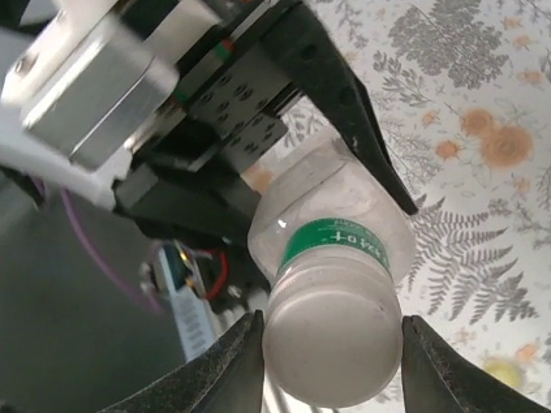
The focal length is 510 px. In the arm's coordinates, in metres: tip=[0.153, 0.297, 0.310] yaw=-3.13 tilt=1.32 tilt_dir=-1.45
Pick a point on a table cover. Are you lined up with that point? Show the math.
Table cover: pixel (534, 77)
Spot straight below the gripper: (335, 323)
Error right in the image ≈ 0.079 m
Error up in the image ≈ 0.317 m
Image right, in the arm's axes = (cos(yaw), sin(yaw)) = (cos(-3.13), sin(-3.13)) = (-1.000, -0.012)
Image up, in the arm's axes = (-sin(yaw), cos(yaw)) = (0.012, -1.000)
Move = error right × image right + error up × image up = 0.079 × (-1.000, -0.012) + 0.317 × (0.012, -1.000) = (-0.075, -0.318) m
Goal = tip + move = (0.153, 0.297) + (-0.075, -0.318) = (0.078, -0.021) m
Distance to move = √((-0.075)² + (-0.318)²) = 0.327 m
Lined up (within 0.02 m)? 0.327 ≥ 0.02, so no
